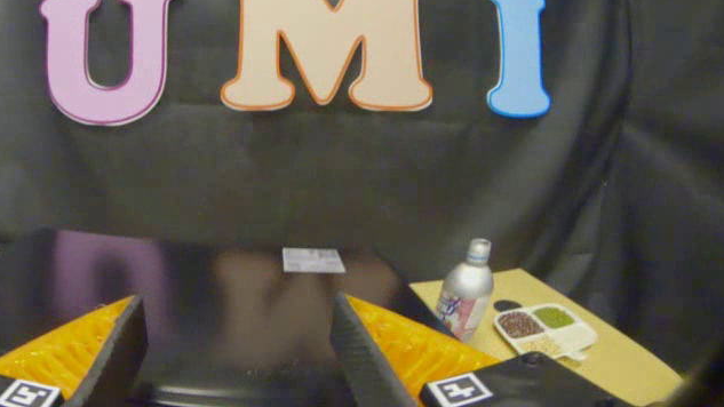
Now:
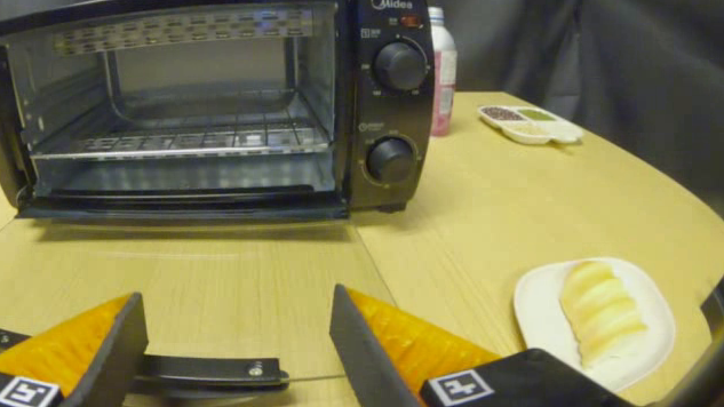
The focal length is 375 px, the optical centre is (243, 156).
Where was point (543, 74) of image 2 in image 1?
[563, 237]
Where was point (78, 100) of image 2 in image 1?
hidden
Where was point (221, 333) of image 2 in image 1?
out of view
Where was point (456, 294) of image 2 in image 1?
out of view
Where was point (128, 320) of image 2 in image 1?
on the gripper
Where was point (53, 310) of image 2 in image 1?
out of view
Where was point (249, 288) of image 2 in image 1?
out of view
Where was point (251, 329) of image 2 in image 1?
out of view
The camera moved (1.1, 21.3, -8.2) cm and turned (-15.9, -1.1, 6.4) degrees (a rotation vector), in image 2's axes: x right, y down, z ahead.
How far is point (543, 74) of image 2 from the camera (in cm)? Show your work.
In image 1: (563, 237)
Lens distortion: too large to triangulate
Estimated depth ≈ 71.0 cm
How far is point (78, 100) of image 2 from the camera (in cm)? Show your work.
In image 1: hidden, so can't triangulate
Estimated depth ≈ 36.4 cm
